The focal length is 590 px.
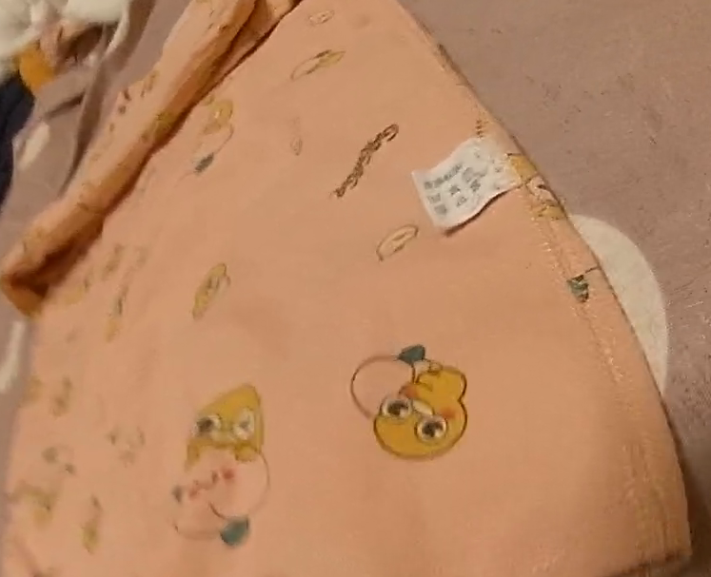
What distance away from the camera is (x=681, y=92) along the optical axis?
11.4 centimetres

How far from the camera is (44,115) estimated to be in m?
0.596

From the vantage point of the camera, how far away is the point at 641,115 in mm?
120

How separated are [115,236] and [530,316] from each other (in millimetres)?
292

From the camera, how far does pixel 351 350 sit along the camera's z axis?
0.477 ft

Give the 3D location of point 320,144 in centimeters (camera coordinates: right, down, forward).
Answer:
(-1.1, -5.0, 19.7)

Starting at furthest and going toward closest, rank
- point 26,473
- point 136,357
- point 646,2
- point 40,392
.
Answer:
point 40,392 > point 26,473 > point 136,357 > point 646,2

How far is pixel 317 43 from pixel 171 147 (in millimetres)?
123

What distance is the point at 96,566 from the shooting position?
0.201 meters

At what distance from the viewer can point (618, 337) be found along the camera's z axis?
0.336 feet

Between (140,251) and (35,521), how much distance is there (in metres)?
0.158

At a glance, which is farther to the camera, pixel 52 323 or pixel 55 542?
pixel 52 323

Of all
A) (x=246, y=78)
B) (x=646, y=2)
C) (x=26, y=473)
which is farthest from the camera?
(x=26, y=473)

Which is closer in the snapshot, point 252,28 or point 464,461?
point 464,461

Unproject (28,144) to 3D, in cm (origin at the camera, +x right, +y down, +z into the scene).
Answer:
(-36.8, -18.9, 60.0)

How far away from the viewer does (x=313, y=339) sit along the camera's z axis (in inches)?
6.18

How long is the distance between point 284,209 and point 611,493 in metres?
0.140

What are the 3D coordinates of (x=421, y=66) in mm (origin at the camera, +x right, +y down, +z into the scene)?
(22, -71, 176)

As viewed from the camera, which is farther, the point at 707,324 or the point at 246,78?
the point at 246,78

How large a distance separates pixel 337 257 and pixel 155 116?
0.216 metres

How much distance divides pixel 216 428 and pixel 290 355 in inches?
1.38

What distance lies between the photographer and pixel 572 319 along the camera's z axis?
110mm

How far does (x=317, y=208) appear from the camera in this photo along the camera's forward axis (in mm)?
183
